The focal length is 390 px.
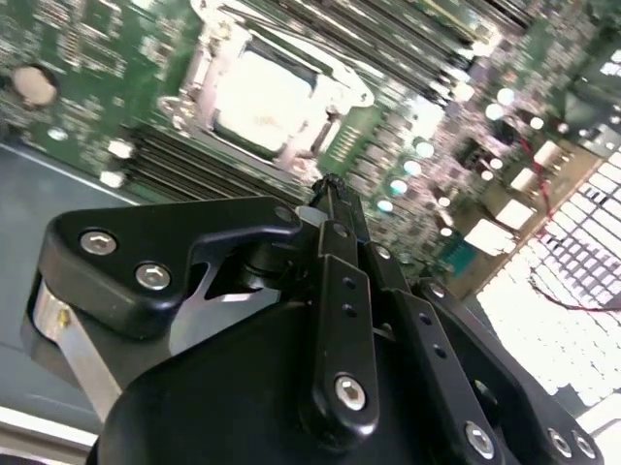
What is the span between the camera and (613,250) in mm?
170

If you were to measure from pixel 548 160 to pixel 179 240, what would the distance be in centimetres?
21.4

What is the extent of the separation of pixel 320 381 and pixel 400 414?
2.1 centimetres

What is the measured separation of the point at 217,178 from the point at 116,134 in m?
0.060

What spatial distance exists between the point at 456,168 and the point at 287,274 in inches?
6.42

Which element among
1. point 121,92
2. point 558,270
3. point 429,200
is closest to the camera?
point 558,270

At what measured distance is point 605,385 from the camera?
149 millimetres

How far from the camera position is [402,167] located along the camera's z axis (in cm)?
23.4

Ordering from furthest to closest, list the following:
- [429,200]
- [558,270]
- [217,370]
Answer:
[429,200] → [558,270] → [217,370]

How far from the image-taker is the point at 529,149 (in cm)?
20.3

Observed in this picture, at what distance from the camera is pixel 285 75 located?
202 millimetres

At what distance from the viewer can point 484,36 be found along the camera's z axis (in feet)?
0.652

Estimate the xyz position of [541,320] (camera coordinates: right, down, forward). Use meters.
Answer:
(0.115, 0.045, 0.188)

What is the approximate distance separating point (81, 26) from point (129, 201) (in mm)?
98

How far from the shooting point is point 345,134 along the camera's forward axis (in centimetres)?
22.5

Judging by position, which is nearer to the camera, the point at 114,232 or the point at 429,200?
the point at 114,232

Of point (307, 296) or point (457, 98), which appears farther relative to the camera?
point (457, 98)

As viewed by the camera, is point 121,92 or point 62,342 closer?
point 62,342

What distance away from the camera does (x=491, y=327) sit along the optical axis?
0.215 metres

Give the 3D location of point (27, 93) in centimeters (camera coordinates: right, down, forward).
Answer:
(-15.6, -7.5, 21.0)

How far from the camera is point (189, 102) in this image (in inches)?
8.31

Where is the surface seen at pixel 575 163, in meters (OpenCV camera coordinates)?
(0.146, -0.036, 0.209)

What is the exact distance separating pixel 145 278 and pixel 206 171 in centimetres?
17.3
